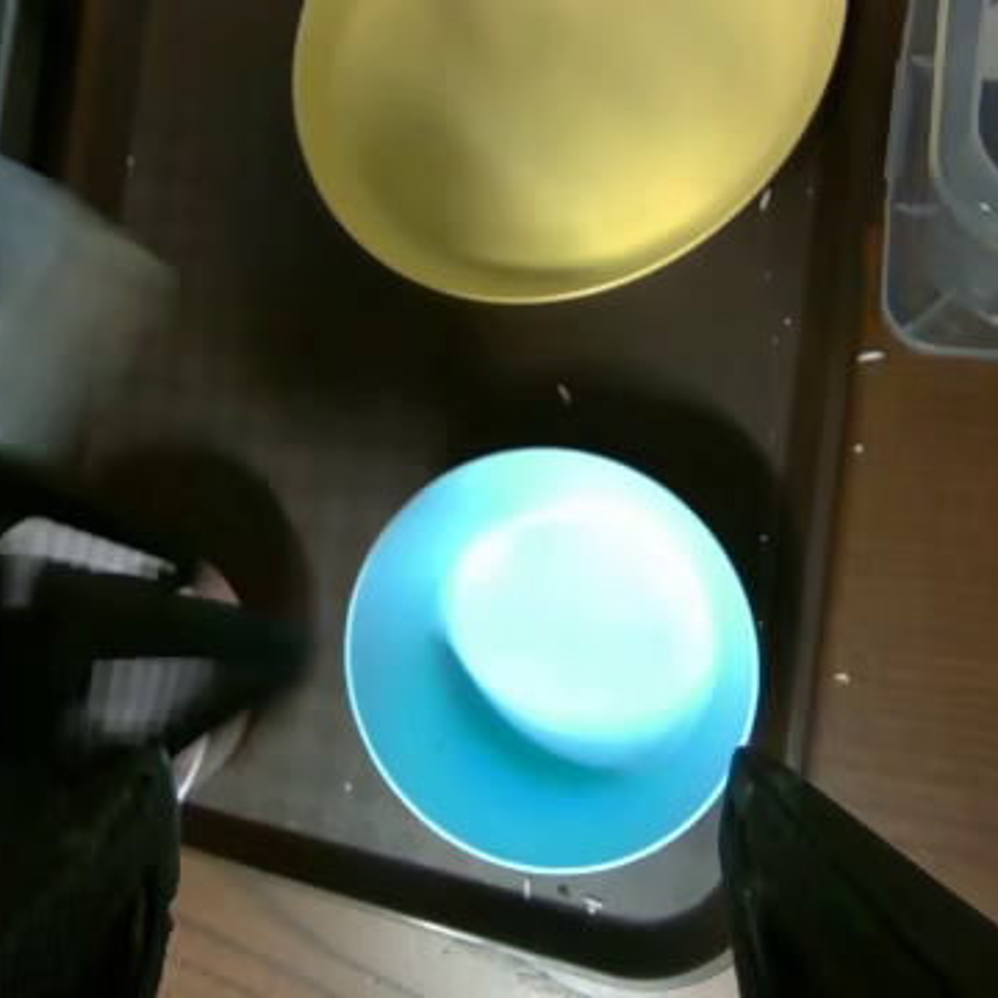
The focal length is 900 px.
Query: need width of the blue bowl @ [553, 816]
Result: ~12.7 cm.
